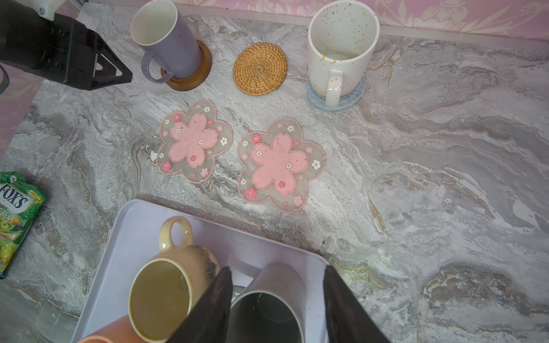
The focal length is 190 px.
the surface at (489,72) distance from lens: 31 centimetres.
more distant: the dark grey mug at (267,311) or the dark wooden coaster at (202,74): The dark wooden coaster.
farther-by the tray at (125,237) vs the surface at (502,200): 8 centimetres.
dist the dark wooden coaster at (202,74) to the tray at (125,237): 32 centimetres.
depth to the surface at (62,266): 36 centimetres.
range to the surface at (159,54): 33 centimetres.
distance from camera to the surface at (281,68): 37 centimetres.
